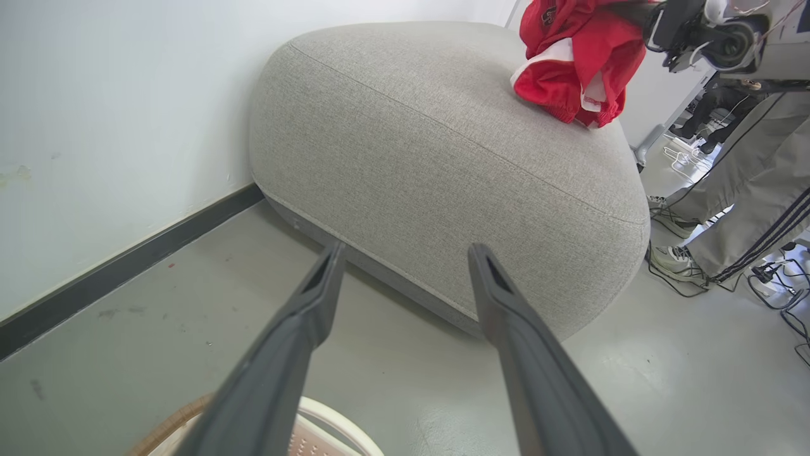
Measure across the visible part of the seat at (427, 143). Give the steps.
Real span ≈ 52.0 cm
Endpoints: (275, 52), (637, 270)
Apparent span = √((637 − 275)² + (270 − 52)²) = 423 px
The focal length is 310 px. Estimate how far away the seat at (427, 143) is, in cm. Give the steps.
Distance = focal length × real span / apparent span = 310 × 52.0 / 423 = 38.1 cm
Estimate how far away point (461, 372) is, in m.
0.502
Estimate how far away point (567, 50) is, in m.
0.337
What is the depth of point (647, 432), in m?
0.539
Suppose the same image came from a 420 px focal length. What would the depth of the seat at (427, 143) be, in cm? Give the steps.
Distance = focal length × real span / apparent span = 420 × 52.0 / 423 = 51.6 cm
